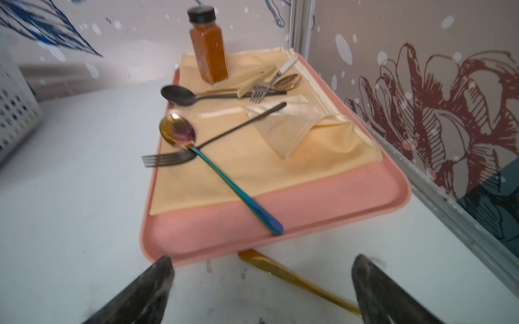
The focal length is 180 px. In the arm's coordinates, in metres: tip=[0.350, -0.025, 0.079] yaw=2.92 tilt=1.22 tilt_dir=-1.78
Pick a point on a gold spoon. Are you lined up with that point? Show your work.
Gold spoon: pixel (294, 278)
Where the gripper would land, going straight down: (261, 293)
Gap right in the picture ≈ 0.027 m
Gap up in the picture ≈ 0.010 m
Picture right, in the arm's axes = (cos(yaw), sin(yaw)) = (cos(2.92), sin(2.92)) = (-0.976, 0.220)
Picture up, in the arm's axes = (-sin(yaw), cos(yaw)) = (-0.220, -0.976)
Move = gap right · picture right + gap up · picture up = 0.027 · (-0.976, 0.220) + 0.010 · (-0.220, -0.976) = (-0.029, -0.004) m
New position = tip + move = (0.350, -0.025) + (-0.029, -0.004) = (0.321, -0.029) m
Distance to move = √((-0.029)² + (-0.004)²) = 0.029 m
Lined up (within 0.02 m)? 0.029 ≥ 0.02, so no
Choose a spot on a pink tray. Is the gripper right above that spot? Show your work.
Pink tray: pixel (308, 210)
Where the gripper would land, going straight down: (261, 293)
Gap right in the picture ≈ 0.049 m
Gap up in the picture ≈ 0.066 m
Picture right, in the arm's axes = (cos(yaw), sin(yaw)) = (cos(2.92), sin(2.92)) = (-0.976, 0.220)
Picture up, in the arm's axes = (-sin(yaw), cos(yaw)) = (-0.220, -0.976)
Move = gap right · picture right + gap up · picture up = 0.049 · (-0.976, 0.220) + 0.066 · (-0.220, -0.976) = (-0.062, -0.054) m
New position = tip + move = (0.350, -0.025) + (-0.062, -0.054) = (0.288, -0.079) m
Distance to move = √((-0.062)² + (-0.054)²) = 0.082 m
Lined up (within 0.02 m)? 0.082 ≥ 0.02, so no
